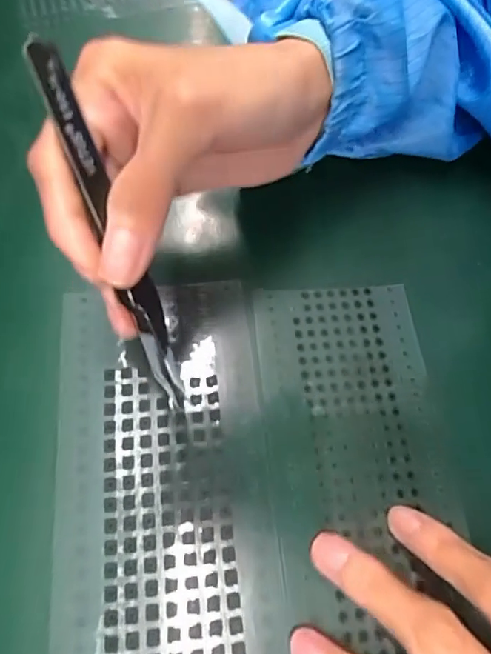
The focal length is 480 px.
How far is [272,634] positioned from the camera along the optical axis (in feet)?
0.59

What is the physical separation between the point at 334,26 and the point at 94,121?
92 mm

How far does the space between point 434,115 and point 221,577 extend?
21.4 centimetres

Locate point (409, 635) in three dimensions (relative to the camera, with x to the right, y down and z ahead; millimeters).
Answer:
(49, 91, 161)

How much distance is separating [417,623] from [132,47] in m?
0.20

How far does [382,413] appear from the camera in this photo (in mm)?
231

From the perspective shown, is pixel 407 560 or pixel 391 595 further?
pixel 407 560

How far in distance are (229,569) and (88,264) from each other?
0.396 feet

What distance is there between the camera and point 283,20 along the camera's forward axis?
0.566ft

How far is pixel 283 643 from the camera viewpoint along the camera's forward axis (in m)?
0.18

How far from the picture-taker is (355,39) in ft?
0.53

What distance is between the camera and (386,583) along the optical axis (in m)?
0.17

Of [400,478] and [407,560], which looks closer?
[407,560]

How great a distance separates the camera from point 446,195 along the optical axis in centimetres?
26.2

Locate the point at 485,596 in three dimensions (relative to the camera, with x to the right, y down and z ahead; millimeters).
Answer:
(73, 80, 160)

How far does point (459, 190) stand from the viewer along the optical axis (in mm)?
261

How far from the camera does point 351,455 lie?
22.4 centimetres

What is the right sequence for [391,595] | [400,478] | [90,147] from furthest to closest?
1. [400,478]
2. [391,595]
3. [90,147]

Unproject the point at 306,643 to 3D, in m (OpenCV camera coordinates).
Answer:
(0.020, 0.102, 0.174)

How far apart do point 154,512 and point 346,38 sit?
7.40 inches

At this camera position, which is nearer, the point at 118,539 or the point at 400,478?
the point at 118,539

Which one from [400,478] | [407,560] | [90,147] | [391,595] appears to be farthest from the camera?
[400,478]

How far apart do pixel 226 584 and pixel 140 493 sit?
44mm
